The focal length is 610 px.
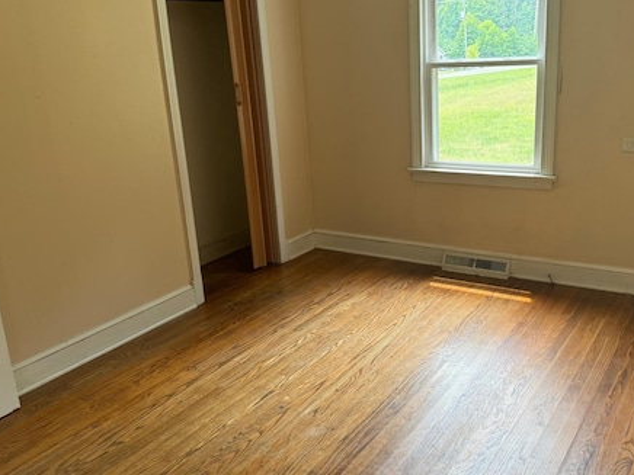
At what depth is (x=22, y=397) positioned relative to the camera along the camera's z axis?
3.13 meters

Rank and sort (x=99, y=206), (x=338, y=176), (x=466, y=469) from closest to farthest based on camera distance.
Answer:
(x=466, y=469) < (x=99, y=206) < (x=338, y=176)

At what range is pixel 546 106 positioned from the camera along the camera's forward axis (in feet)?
12.3

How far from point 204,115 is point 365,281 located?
1802mm

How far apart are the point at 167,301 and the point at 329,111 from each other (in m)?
1.88

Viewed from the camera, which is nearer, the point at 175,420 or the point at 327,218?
the point at 175,420

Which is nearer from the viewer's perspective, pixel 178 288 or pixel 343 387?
pixel 343 387

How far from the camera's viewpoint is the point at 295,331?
3.60 m

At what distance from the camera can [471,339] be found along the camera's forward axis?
3.32 m

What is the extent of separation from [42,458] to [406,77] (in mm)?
3106

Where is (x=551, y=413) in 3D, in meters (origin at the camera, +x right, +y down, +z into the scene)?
(1.02, 0.77, 2.60)

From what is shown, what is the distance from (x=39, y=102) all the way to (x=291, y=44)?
205 centimetres

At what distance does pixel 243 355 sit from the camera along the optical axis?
3371 millimetres

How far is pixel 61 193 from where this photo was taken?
10.5ft

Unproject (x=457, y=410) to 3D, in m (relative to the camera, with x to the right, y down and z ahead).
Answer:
(0.63, 0.77, 2.70)

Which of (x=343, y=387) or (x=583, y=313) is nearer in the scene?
(x=343, y=387)

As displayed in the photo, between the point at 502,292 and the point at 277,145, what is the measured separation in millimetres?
1937

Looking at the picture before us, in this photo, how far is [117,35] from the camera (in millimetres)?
3358

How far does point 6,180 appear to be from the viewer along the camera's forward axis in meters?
2.96

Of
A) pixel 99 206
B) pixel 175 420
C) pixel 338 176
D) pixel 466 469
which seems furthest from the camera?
pixel 338 176

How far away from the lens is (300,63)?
4673mm

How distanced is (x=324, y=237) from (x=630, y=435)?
301 cm

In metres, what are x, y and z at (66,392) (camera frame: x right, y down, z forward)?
(-1.22, 0.76, 3.14)
